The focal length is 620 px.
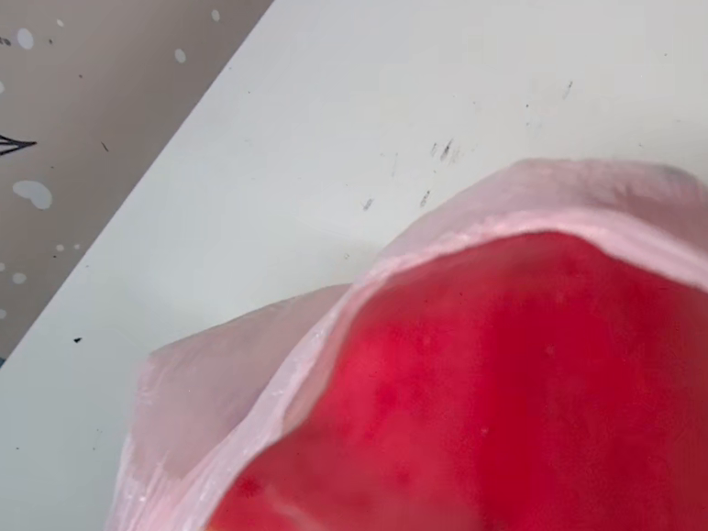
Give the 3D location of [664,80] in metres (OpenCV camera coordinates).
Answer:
(0.196, -0.112, 0.368)

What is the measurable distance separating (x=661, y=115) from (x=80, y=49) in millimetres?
446

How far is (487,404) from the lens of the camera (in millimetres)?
67

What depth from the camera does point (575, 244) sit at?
3.13 inches

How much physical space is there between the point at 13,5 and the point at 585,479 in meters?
0.568

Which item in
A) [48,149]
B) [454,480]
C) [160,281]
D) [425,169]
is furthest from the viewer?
[48,149]

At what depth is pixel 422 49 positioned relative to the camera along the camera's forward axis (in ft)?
1.578

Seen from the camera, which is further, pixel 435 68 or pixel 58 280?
pixel 58 280

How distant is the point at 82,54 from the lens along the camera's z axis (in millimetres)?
575

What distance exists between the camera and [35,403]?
470 mm

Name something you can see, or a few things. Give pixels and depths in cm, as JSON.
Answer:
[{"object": "dragon fruit", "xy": [533, 467], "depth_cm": 6.3}]

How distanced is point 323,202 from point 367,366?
1.223 feet

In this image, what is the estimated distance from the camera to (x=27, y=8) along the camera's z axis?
0.542 m

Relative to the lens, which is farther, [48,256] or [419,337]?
[48,256]

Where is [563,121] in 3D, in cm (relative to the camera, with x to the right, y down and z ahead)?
(13.6, -8.7, 38.8)

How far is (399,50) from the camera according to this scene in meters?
0.492

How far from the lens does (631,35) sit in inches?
15.64

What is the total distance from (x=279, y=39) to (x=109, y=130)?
15.9 cm
